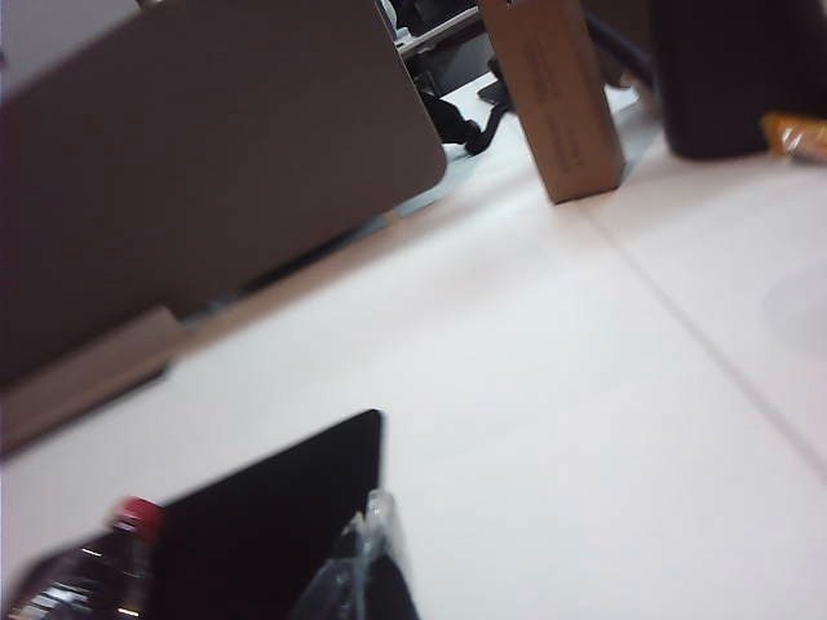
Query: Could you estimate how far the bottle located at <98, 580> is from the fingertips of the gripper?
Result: 0.339 metres.
